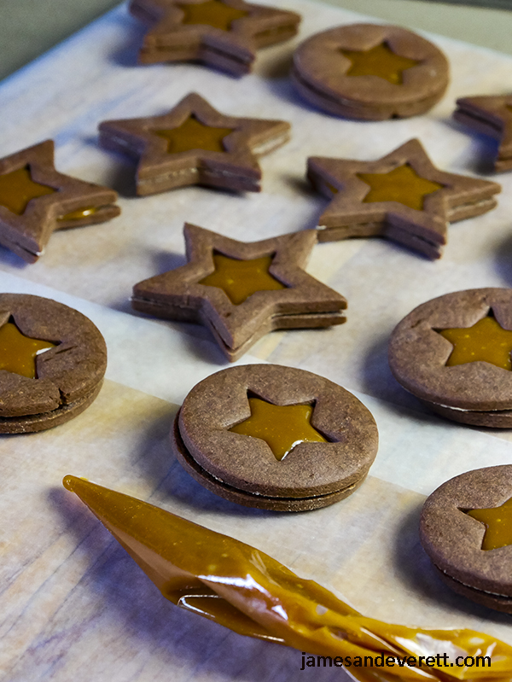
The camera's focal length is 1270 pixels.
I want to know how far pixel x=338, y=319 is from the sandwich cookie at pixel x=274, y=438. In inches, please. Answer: 3
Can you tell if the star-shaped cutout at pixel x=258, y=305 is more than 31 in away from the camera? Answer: No
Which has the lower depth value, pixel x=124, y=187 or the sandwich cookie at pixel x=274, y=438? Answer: sandwich cookie at pixel x=274, y=438
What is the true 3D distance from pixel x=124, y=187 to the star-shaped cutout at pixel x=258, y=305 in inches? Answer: 4
